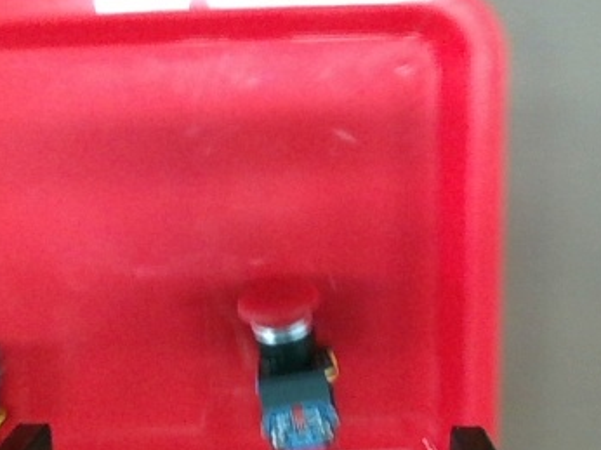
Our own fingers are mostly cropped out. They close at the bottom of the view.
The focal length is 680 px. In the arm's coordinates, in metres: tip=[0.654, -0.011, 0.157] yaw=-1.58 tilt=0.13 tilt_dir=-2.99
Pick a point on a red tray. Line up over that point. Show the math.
Red tray: pixel (52, 174)
Spot straight below the gripper: (266, 244)
Gap right in the picture: about -0.097 m
Gap up in the picture: about 0.036 m
Picture right, in the arm's axes = (cos(yaw), sin(yaw)) = (cos(-1.58), sin(-1.58)) = (-0.009, -1.000)
Picture up, in the arm's axes = (-sin(yaw), cos(yaw)) = (1.000, -0.009)
Move = gap right * picture right + gap up * picture up = -0.097 * (-0.009, -1.000) + 0.036 * (1.000, -0.009) = (0.037, 0.097) m
Target = tip + move = (0.654, -0.011) + (0.037, 0.097) = (0.691, 0.086) m
Length of the move = sqrt(0.037^2 + 0.097^2) = 0.104 m
Lined up before the move (within 0.02 m)? 0.104 >= 0.02, so no
